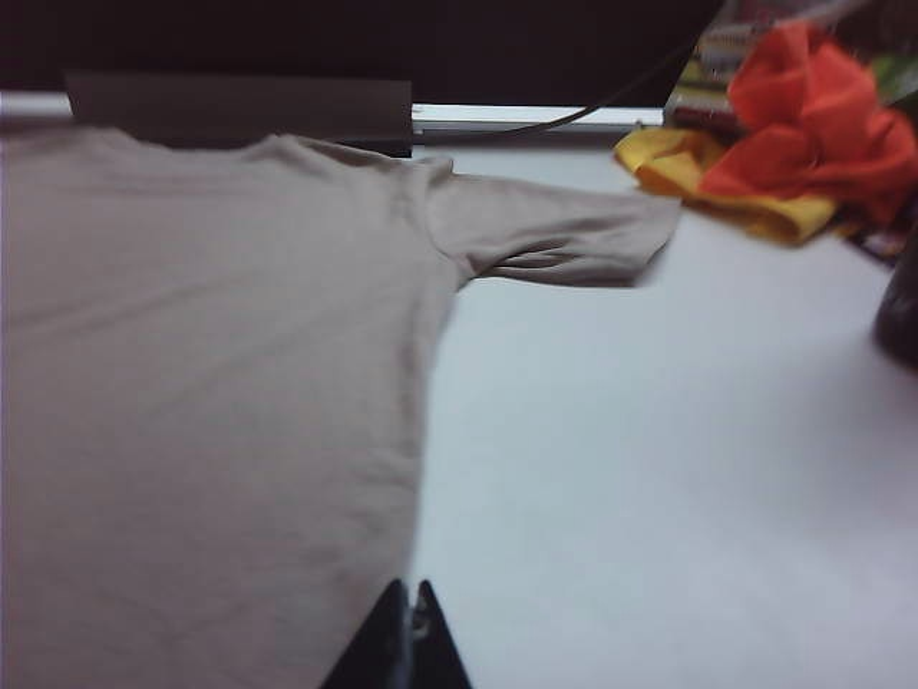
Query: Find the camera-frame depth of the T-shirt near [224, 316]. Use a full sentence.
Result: The z-distance from the camera to the T-shirt near [224, 316] is 40.7cm.
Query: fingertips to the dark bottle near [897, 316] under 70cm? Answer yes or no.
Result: yes
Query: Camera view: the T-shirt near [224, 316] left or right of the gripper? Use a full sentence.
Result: From the hand's current position, the T-shirt near [224, 316] is to the left.
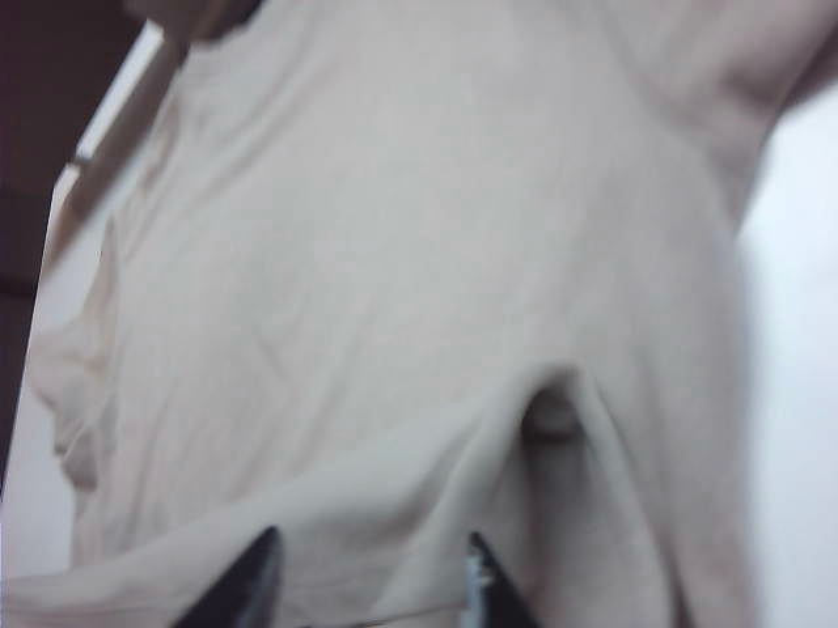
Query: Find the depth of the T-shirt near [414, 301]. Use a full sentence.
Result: The z-distance from the camera to the T-shirt near [414, 301] is 23.1cm.
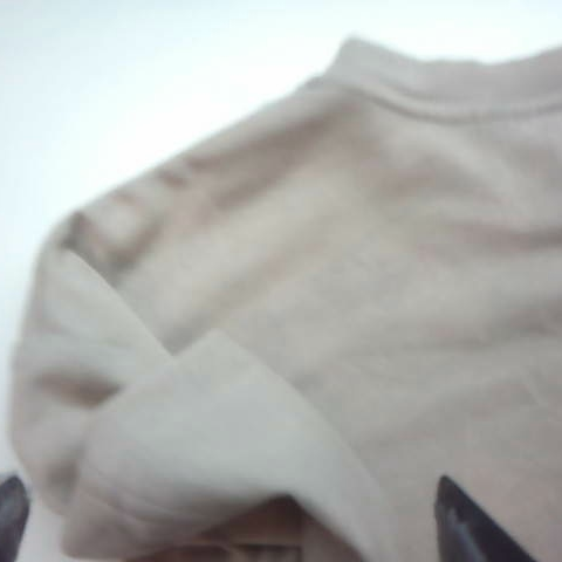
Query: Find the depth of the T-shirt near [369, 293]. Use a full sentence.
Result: The z-distance from the camera to the T-shirt near [369, 293] is 20.2cm.
